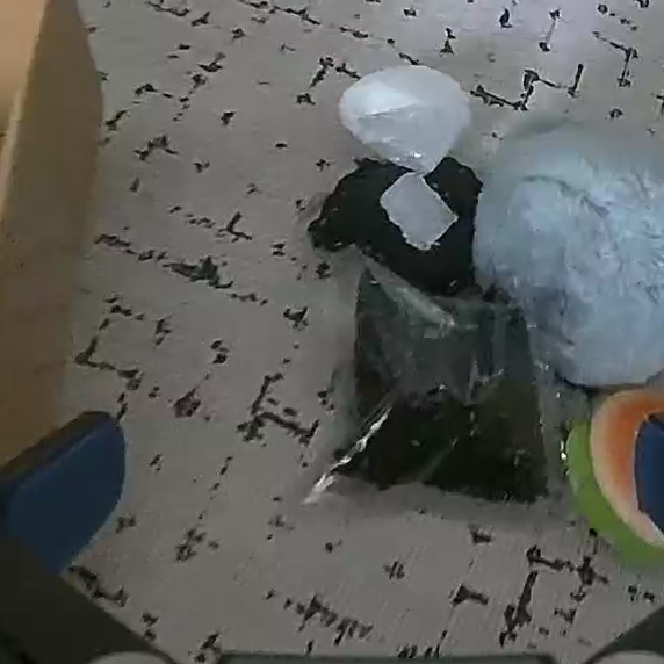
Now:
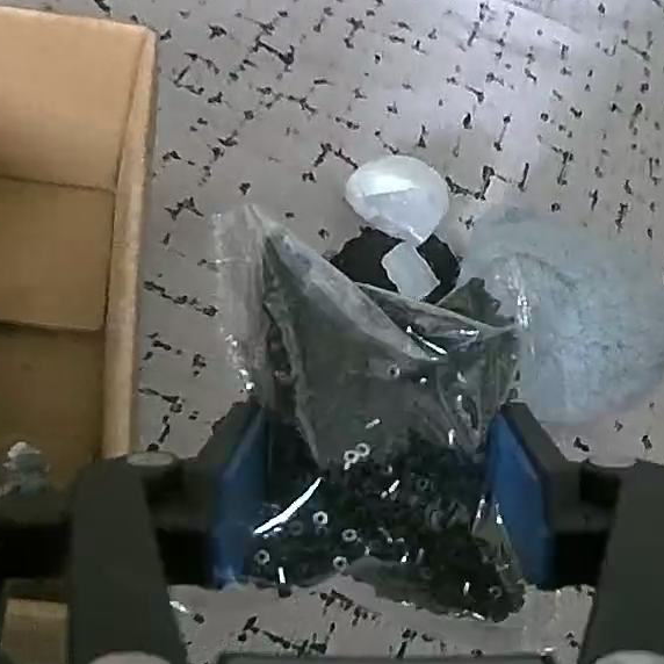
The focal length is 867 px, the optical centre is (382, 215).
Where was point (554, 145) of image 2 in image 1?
[614, 41]
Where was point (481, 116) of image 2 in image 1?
[522, 13]
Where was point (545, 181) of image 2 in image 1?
[602, 84]
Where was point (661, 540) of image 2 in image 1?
on the gripper
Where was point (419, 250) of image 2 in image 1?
[429, 179]
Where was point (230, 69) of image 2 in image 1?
out of view
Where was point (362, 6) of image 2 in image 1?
out of view
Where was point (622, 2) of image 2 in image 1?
out of view
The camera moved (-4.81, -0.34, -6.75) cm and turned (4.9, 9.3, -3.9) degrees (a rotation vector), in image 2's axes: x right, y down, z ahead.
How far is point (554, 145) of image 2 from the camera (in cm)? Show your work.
Match in image 1: (614, 41)
Lens distortion: too large to triangulate
Estimated depth ≈ 48.0 cm
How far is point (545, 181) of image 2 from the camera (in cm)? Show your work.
Match in image 1: (602, 84)
Lens distortion: too large to triangulate
Estimated depth ≈ 45.8 cm
